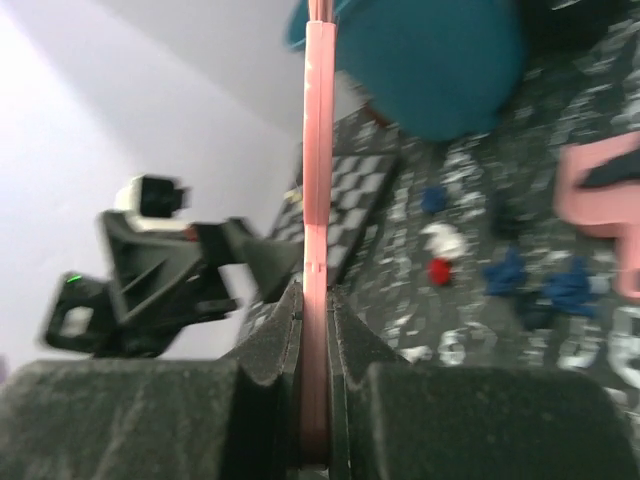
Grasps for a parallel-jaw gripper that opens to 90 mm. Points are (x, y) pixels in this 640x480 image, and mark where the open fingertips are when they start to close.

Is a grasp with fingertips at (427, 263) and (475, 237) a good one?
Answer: Yes

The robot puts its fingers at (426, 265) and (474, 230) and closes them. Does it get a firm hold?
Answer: Yes

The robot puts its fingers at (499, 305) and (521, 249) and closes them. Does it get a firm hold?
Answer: Yes

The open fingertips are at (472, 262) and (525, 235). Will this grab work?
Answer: No

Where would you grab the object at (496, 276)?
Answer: [[480, 288], [537, 261]]

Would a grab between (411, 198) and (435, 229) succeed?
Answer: No

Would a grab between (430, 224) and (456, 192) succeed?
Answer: No

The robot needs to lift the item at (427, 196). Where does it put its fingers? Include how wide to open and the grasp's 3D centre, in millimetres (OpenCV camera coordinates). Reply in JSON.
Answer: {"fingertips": [[422, 216], [448, 186]], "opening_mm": 55, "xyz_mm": [165, -61, 565]}

